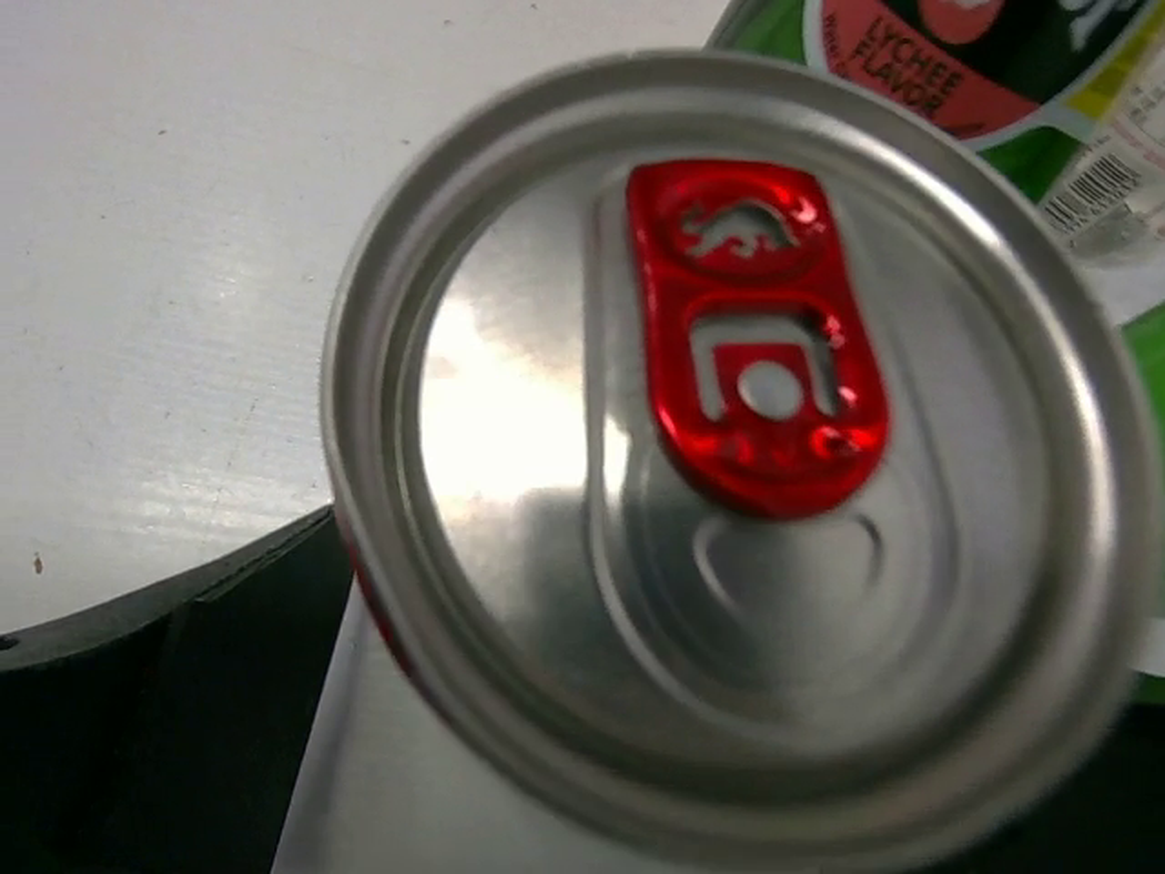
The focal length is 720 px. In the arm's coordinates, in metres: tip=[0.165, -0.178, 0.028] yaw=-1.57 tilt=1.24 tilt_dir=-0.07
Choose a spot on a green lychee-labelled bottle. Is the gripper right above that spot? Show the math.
Green lychee-labelled bottle: at (1020, 110)
Spot straight below the gripper: (535, 548)
Gap right in the picture ≈ 0.046 m
Gap up in the picture ≈ 0.037 m
Picture right, in the arm's axes = (cos(yaw), sin(yaw)) = (cos(-1.57), sin(-1.57)) = (0.001, -1.000)
Picture up, in the arm's axes = (-sin(yaw), cos(yaw)) = (1.000, 0.001)
Move = gap right · picture right + gap up · picture up = 0.046 · (0.001, -1.000) + 0.037 · (1.000, 0.001) = (0.037, -0.046) m
New position = tip + move = (0.165, -0.178) + (0.037, -0.046) = (0.202, -0.224) m
Distance to move = √(0.037² + (-0.046)²) = 0.059 m
Lined up (within 0.02 m)? 0.059 ≥ 0.02, so no
